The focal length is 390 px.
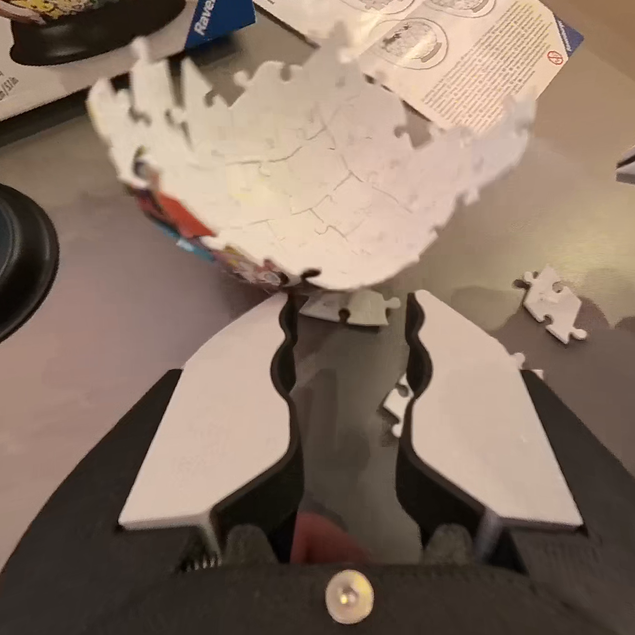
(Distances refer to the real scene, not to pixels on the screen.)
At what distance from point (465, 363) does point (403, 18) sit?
273 mm

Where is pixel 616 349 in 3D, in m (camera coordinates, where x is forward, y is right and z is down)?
(0.180, 0.150, 0.016)

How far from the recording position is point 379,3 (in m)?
0.27

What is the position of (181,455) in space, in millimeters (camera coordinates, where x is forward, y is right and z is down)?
(73, -24, 26)

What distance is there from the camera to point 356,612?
0.05 metres

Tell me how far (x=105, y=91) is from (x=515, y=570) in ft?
0.49

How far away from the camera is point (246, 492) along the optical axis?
66 mm

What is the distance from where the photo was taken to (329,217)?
0.523ft

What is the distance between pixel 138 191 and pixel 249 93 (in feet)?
0.23

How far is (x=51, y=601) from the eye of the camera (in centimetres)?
5.5

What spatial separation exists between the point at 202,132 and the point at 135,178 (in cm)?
4.3

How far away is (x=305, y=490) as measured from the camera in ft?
0.50

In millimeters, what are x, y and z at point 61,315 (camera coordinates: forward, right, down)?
(176, -107, -1)

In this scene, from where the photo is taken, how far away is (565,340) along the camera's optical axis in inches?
6.99

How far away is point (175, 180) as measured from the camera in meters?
0.12

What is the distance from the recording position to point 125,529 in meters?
0.06

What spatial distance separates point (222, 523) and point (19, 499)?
12.9 cm
